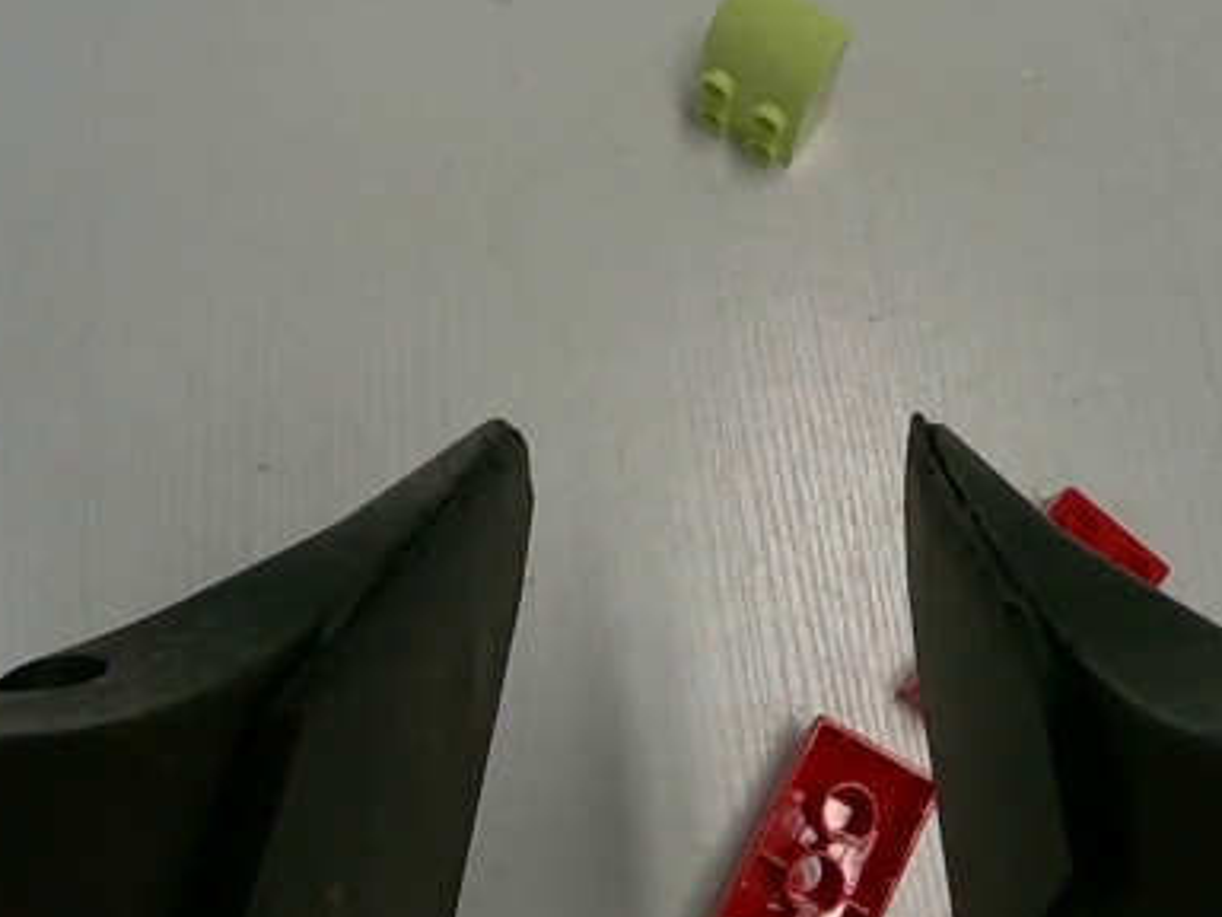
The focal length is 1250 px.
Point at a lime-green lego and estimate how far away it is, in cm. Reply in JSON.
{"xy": [778, 42], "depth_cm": 31.0}
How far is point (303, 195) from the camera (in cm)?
32.8
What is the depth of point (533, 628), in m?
0.299
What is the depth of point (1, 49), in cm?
33.3
